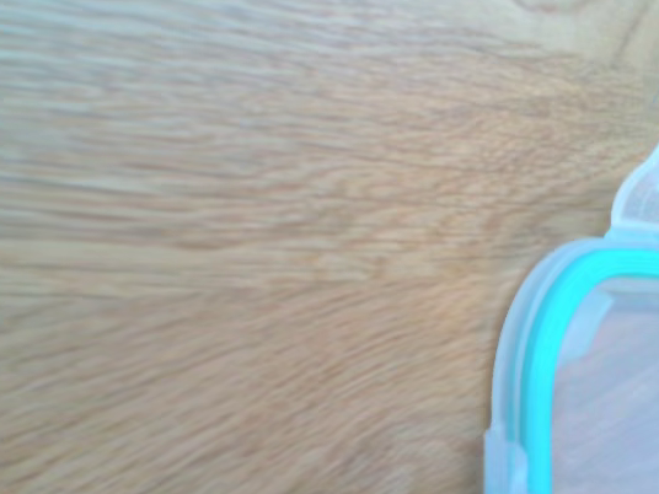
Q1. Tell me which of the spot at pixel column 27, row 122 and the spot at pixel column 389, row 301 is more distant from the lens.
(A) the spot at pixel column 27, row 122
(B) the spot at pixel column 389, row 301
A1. (B)

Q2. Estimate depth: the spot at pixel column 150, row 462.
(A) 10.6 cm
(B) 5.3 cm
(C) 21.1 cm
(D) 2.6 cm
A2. (A)

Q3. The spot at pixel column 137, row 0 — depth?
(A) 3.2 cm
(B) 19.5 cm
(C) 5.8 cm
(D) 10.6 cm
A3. (D)

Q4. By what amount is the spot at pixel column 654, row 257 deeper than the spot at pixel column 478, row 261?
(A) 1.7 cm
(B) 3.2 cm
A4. (B)

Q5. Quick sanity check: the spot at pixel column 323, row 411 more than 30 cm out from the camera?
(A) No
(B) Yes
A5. (A)

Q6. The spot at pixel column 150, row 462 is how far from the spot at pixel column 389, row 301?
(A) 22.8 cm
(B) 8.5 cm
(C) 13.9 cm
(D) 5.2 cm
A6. (D)

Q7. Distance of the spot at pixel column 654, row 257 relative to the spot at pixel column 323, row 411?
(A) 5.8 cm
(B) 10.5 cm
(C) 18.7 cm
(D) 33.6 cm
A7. (B)

